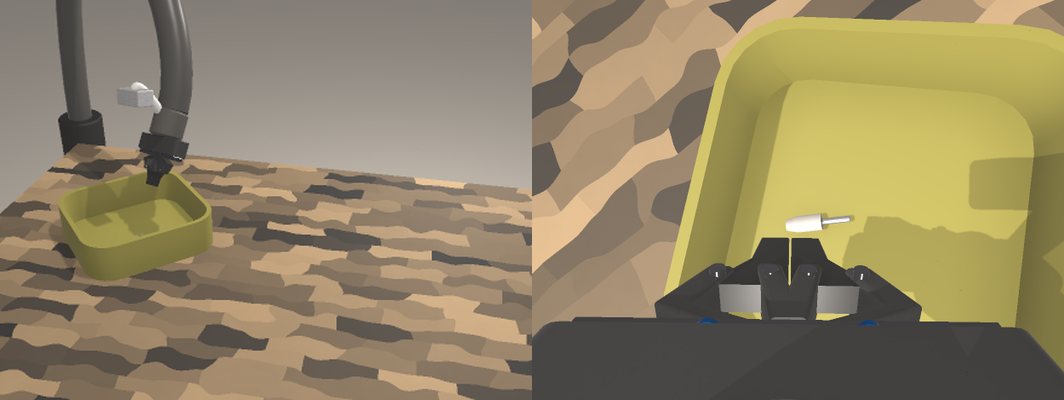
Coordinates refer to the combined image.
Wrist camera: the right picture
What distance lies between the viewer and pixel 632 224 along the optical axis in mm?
240

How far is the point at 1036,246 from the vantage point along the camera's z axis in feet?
0.565

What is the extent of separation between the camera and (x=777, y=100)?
0.756 feet

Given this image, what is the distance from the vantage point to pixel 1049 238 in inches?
6.33

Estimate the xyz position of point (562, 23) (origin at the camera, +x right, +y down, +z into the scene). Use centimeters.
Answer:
(-20.9, -15.7, 28.7)

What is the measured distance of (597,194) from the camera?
251mm

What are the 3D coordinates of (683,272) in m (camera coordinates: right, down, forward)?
(-0.060, 0.038, 0.168)

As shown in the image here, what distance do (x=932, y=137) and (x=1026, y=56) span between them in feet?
0.200

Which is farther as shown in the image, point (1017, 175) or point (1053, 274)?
point (1017, 175)

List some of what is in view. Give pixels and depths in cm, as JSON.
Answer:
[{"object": "plug", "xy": [812, 223], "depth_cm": 20.1}, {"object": "bin", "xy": [897, 162], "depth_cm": 20.7}]

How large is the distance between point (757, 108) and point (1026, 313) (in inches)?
7.91

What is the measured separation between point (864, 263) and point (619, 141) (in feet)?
0.685

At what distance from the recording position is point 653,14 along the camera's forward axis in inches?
10.57

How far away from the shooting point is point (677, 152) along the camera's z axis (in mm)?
243

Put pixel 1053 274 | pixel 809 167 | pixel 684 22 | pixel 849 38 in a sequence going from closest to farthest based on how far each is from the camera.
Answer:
pixel 1053 274
pixel 849 38
pixel 809 167
pixel 684 22

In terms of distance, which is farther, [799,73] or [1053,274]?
[799,73]

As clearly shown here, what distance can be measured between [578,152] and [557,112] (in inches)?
1.77

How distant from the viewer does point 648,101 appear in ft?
0.838
